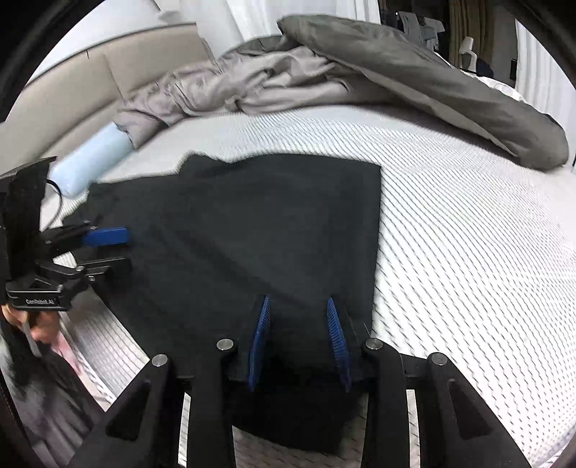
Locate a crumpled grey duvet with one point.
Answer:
[360, 71]

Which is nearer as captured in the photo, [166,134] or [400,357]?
[400,357]

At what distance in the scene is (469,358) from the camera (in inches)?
4.20

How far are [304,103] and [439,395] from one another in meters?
0.67

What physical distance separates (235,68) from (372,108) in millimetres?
476

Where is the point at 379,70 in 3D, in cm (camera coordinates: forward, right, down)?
(37.9, 20.2, -41.0)

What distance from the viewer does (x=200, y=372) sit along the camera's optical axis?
2.51 inches

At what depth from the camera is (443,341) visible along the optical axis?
0.12 meters

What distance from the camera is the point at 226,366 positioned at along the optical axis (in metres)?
0.07

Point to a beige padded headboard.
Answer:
[72,97]

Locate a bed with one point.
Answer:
(468, 234)

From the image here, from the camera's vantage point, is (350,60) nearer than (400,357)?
No

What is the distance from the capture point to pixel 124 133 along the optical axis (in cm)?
61.1

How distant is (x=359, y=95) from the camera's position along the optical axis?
50.5 cm

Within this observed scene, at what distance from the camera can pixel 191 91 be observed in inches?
25.07

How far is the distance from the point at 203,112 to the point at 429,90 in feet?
2.41

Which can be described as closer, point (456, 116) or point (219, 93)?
point (456, 116)

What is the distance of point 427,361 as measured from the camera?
67 mm

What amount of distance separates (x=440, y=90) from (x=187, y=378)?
0.56 meters

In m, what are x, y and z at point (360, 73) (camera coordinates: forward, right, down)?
(0.458, 0.181, -0.466)
